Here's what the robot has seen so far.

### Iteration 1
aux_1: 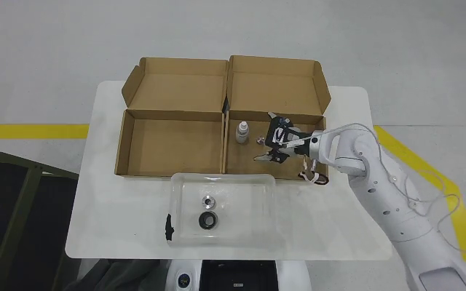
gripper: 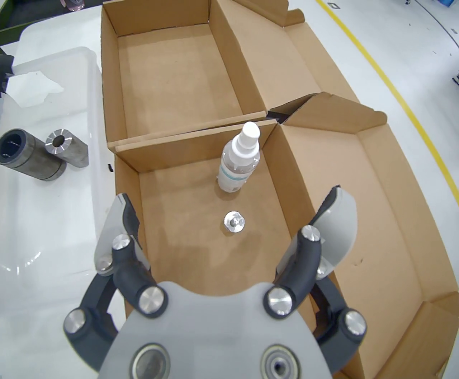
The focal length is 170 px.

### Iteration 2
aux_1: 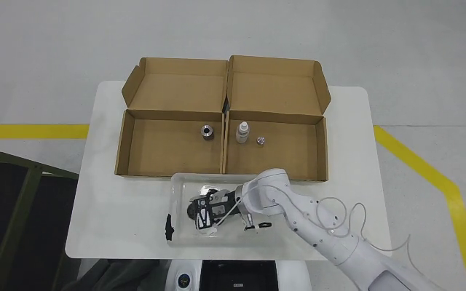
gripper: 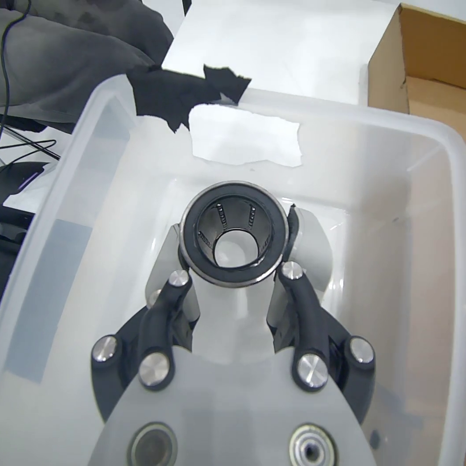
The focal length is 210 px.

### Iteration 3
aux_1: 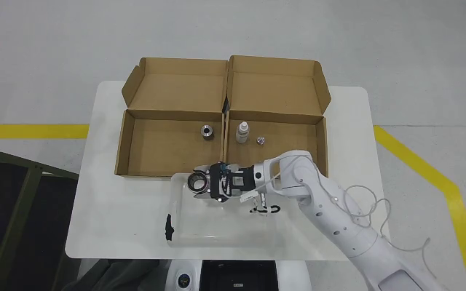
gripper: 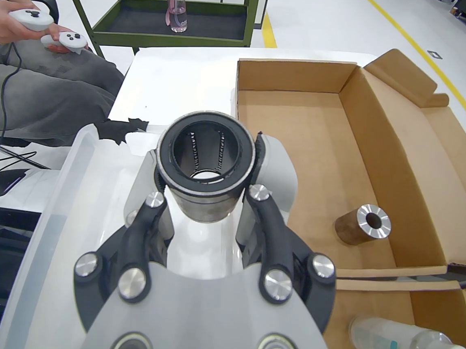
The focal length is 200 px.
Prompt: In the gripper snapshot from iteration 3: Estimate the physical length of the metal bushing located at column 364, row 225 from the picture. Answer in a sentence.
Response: Measured end to end, the metal bushing located at column 364, row 225 is approximately 6.3 cm.

